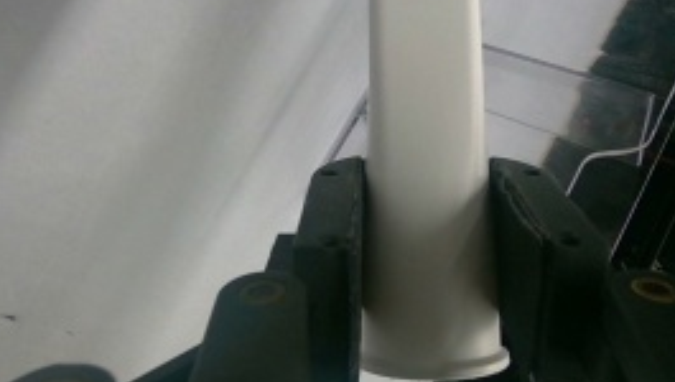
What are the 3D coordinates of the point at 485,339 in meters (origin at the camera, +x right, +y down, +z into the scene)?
(0.022, 0.022, 0.082)

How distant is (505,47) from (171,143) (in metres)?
0.120

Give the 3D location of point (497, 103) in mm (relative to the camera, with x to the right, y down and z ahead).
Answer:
(56, -31, 188)

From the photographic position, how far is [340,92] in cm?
20.2

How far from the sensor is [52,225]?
0.135m

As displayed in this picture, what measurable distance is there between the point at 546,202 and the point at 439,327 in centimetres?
2.4

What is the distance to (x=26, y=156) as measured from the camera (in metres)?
0.123

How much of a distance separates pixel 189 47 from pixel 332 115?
0.230 ft

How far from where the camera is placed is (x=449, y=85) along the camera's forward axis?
0.083 metres

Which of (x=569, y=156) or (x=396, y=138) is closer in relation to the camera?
(x=396, y=138)

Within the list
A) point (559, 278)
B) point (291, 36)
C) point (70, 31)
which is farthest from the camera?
point (291, 36)

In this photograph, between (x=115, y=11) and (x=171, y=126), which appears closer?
(x=115, y=11)

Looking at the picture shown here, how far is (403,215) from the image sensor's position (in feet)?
0.273

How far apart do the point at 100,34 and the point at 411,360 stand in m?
0.097

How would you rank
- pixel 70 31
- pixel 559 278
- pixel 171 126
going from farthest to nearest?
pixel 171 126, pixel 70 31, pixel 559 278

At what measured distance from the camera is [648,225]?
147.5cm

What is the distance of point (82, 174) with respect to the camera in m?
0.136

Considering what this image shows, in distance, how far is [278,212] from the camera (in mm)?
202

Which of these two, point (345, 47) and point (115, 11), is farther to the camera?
point (345, 47)

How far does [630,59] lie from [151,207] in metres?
0.155

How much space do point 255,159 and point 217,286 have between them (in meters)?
0.046

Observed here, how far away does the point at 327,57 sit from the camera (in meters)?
0.188

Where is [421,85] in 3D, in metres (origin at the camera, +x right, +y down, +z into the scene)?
(0.013, -0.016, 0.085)
